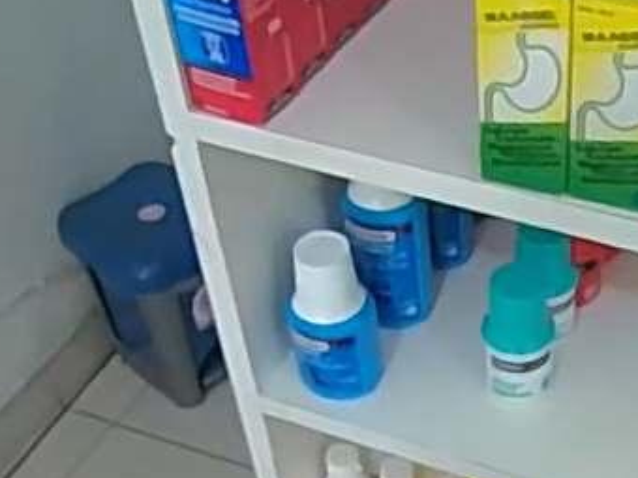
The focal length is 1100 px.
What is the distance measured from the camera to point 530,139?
49.9 centimetres

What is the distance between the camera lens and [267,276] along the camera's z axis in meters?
0.708

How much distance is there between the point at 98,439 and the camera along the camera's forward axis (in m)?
1.874

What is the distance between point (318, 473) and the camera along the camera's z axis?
835 millimetres

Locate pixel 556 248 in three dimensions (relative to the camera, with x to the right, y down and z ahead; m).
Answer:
(0.150, 0.006, 0.687)

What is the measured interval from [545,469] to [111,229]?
122.7 cm

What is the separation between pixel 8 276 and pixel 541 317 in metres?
1.265

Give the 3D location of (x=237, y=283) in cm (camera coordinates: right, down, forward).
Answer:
(-4.5, 2.7, 68.7)

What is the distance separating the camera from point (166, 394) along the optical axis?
6.337ft

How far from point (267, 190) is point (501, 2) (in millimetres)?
243

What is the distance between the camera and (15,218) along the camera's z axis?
1778 mm

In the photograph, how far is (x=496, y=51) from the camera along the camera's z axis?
48.1cm

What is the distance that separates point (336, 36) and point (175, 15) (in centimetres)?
9.7

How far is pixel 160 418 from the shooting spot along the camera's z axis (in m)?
1.878

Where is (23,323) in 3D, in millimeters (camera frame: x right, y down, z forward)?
(-435, 131, 1822)

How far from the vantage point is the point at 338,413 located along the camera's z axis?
0.731m

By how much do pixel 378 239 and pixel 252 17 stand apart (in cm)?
19.7
